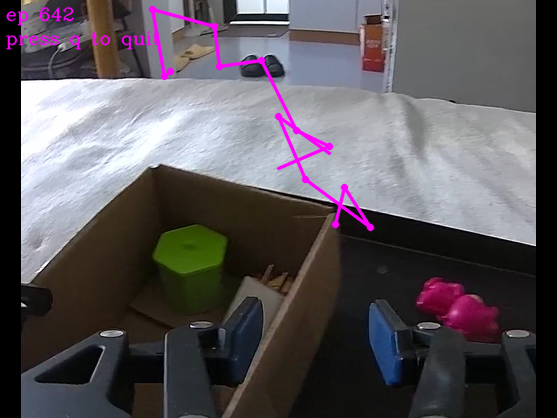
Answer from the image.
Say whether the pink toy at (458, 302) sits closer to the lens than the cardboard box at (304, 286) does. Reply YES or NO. NO
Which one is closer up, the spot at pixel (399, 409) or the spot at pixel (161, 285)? spot at pixel (399, 409)
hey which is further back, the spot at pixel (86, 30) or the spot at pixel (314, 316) spot at pixel (86, 30)
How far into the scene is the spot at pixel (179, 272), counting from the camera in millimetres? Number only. 273
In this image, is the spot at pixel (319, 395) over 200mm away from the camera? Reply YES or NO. YES
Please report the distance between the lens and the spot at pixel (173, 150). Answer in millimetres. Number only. 558
